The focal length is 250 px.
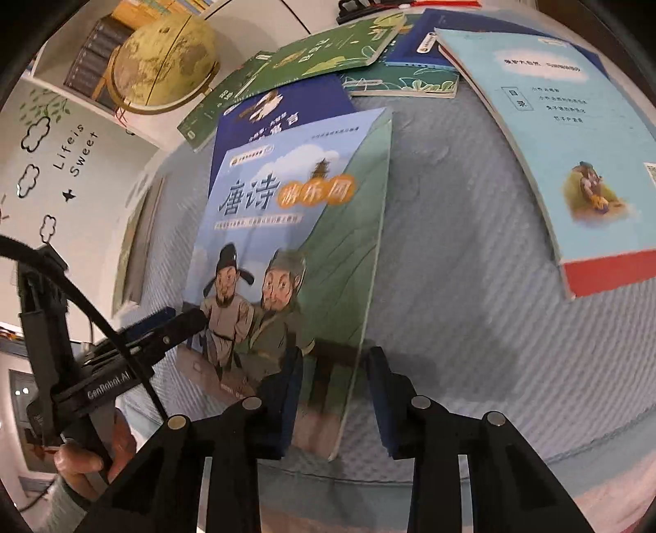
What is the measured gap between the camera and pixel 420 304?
117 millimetres

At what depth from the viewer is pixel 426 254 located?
121 mm

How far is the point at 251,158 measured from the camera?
0.655 feet

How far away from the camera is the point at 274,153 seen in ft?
0.601

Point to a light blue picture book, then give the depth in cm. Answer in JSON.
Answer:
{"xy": [286, 229], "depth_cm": 15.7}

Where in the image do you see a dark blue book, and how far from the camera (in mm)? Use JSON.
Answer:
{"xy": [283, 102], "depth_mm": 204}

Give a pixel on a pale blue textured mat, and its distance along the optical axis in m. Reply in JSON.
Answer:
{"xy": [458, 254], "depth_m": 0.114}

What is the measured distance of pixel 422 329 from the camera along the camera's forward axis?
0.115 meters

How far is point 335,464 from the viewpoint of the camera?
0.117m

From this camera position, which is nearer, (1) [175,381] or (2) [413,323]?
(2) [413,323]

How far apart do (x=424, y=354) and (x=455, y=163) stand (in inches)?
4.36

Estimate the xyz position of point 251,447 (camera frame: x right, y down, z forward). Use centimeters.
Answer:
(-2.4, 4.8, 6.3)

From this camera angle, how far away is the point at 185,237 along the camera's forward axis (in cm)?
23.7

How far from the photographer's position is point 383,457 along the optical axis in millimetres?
107

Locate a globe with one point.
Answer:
[163, 66]

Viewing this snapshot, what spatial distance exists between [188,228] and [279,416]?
0.237 metres

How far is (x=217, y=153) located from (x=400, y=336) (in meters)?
0.271

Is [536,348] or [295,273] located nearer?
[536,348]

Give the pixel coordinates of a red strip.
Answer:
(608,274)

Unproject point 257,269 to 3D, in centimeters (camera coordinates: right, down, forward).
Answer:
(-4.8, -1.3, 16.2)

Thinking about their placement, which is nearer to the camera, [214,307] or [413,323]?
[413,323]

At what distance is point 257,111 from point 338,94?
106mm
